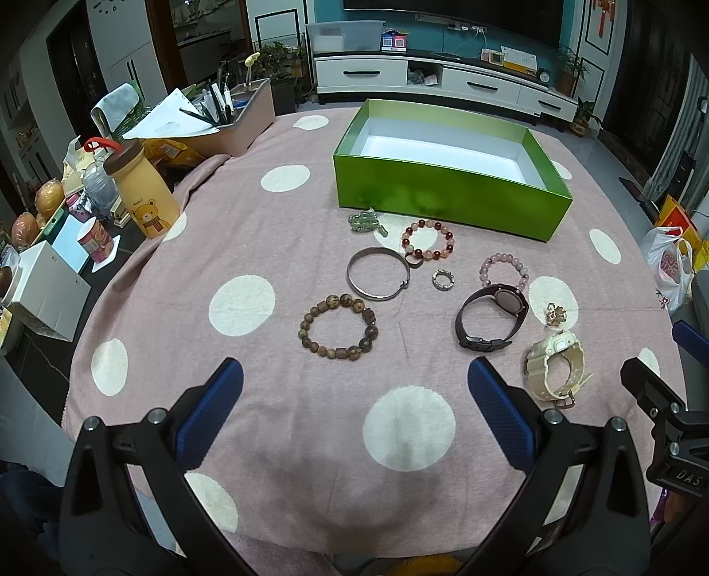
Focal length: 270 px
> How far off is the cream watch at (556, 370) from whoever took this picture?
about 196 mm
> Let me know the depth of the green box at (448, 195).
about 272 mm
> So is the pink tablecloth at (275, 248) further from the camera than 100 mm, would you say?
yes
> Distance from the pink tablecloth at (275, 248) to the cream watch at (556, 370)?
about 318 mm
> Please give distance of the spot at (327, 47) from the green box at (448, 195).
about 1728 mm
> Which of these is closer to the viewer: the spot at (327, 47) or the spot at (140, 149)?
the spot at (140, 149)
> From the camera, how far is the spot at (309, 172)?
about 370 mm
